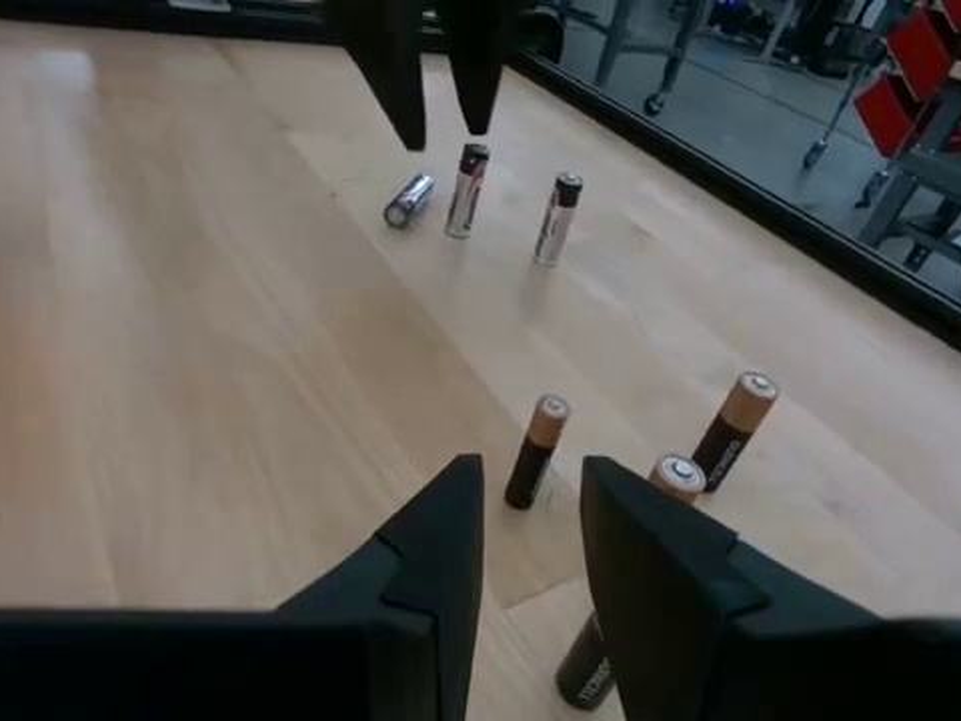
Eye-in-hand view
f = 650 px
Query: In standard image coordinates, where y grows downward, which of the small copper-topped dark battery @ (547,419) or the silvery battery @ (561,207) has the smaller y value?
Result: the silvery battery
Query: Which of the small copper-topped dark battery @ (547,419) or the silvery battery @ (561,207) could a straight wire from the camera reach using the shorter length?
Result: the small copper-topped dark battery
